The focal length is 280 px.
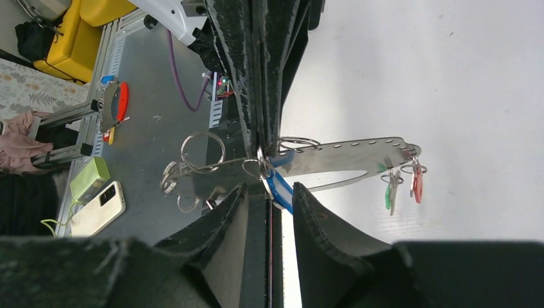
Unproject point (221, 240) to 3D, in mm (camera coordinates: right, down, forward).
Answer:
(-14, 23, 75)

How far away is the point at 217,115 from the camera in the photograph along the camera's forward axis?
547mm

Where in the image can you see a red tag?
(417,185)

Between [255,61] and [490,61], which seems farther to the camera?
[490,61]

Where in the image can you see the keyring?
(347, 154)

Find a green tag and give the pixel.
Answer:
[387,196]

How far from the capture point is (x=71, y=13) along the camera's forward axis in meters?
2.082

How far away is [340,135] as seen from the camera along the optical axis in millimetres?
425

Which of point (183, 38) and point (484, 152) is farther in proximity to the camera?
point (183, 38)

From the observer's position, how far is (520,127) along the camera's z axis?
32.8 cm

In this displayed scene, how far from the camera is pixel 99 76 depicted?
2.617ft

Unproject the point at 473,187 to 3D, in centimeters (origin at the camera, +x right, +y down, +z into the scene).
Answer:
(24.3, 3.8, 33.1)

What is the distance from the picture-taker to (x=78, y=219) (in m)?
0.635

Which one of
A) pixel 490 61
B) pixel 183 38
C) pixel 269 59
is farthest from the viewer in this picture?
pixel 183 38

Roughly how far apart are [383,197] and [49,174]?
953mm

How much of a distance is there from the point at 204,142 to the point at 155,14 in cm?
23.2

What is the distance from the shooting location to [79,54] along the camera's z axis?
206.3cm

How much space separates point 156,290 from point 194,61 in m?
0.657

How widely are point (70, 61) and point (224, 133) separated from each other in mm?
2160

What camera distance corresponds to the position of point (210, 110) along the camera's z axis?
56.1 centimetres

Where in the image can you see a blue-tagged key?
[280, 190]
